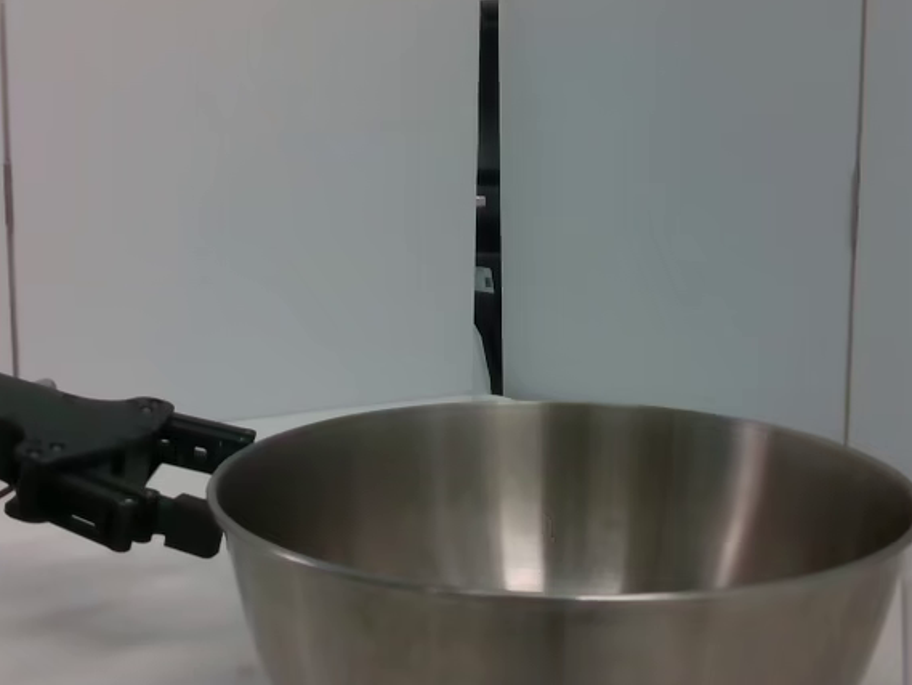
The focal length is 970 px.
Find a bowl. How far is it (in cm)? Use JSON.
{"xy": [566, 555], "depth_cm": 39.8}
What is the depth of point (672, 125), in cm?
74.5
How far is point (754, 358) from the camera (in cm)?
70.8
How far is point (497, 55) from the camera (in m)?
0.940
